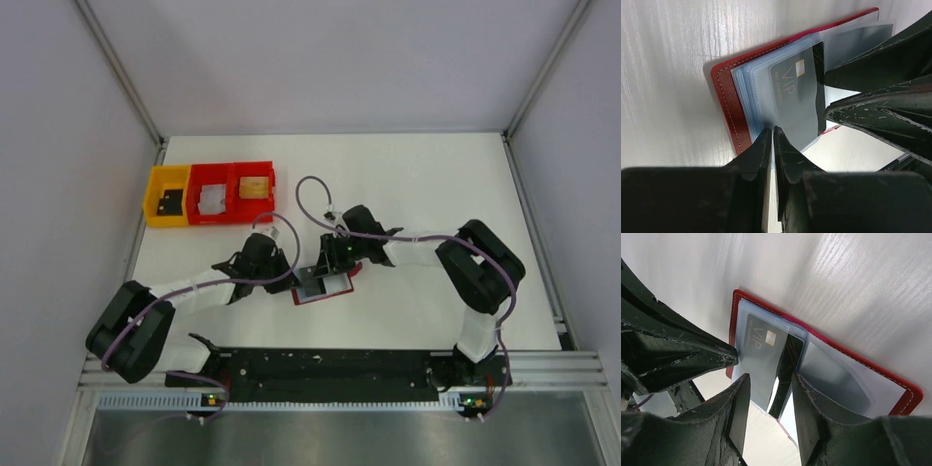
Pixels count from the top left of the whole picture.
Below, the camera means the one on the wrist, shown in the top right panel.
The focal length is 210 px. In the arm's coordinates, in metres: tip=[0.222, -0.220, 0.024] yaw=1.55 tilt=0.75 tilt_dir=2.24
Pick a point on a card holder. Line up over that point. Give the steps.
Card holder: at (728, 97)
Going straight down, the gripper lands at: (761, 124)
Offset right in the image ≈ -0.028 m
Offset up in the image ≈ 0.031 m
Image right, in the arm's axes = (cos(yaw), sin(yaw)) = (cos(1.55), sin(1.55)) = (0.021, 1.000)
Image up, in the arm's axes = (-sin(yaw), cos(yaw)) = (-1.000, 0.021)
Move = offset right × image right + offset up × image up = -0.028 × (0.021, 1.000) + 0.031 × (-1.000, 0.021) = (-0.032, -0.027) m
Goal = tip + move = (0.222, -0.220) + (-0.032, -0.027) = (0.190, -0.247) m
Distance to move = √((-0.032)² + (-0.027)²) = 0.042 m
Already lined up (within 0.02 m)? 0.042 ≥ 0.02, so no
